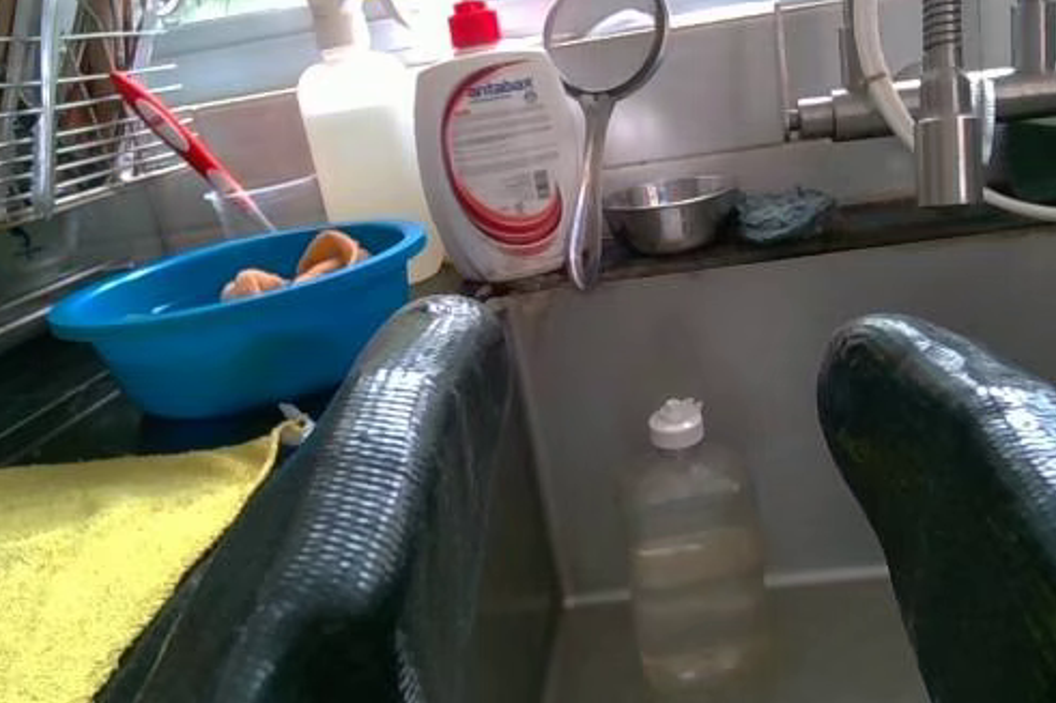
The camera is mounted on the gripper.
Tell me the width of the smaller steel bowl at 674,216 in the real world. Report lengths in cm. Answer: 7.3
